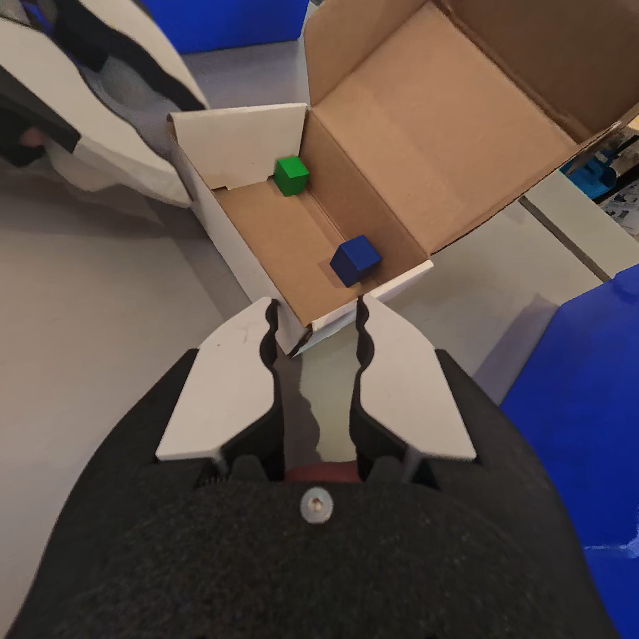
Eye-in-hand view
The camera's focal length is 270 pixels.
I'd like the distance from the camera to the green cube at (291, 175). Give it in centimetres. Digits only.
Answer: 21.5
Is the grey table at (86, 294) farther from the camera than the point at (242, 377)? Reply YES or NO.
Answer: YES
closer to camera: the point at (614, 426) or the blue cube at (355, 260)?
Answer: point at (614, 426)
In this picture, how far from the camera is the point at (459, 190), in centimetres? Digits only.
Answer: 17.7
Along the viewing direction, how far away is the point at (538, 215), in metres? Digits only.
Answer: 0.362
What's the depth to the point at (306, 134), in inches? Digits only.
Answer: 8.4
